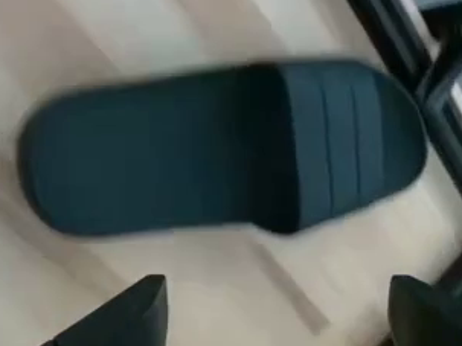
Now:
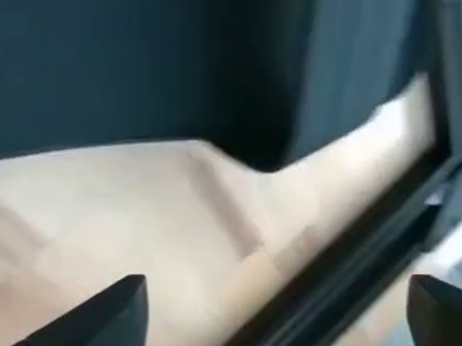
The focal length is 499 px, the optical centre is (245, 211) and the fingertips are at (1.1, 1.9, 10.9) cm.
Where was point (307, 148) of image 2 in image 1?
[317, 217]
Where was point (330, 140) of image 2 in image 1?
[337, 212]
